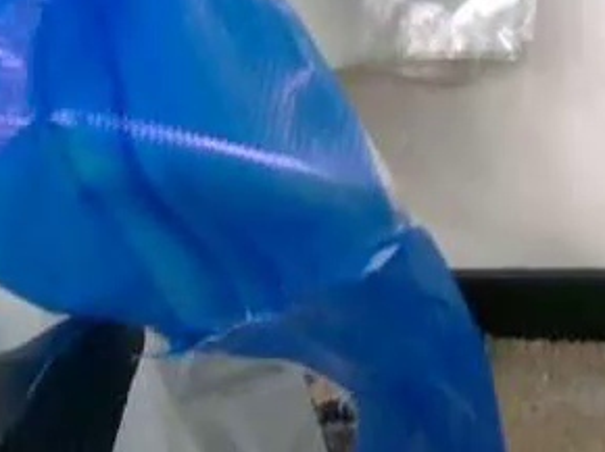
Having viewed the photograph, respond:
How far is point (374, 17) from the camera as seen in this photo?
505 mm

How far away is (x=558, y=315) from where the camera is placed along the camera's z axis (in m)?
0.55

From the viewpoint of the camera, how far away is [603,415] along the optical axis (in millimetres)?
483

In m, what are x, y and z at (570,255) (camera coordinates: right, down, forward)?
(0.219, 0.018, 0.536)

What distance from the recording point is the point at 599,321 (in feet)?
1.76

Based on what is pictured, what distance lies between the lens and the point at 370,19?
505 millimetres

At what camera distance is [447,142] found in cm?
54.7

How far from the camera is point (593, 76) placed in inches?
19.12

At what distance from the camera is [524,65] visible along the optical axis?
503 mm

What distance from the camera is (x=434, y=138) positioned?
1.802 ft
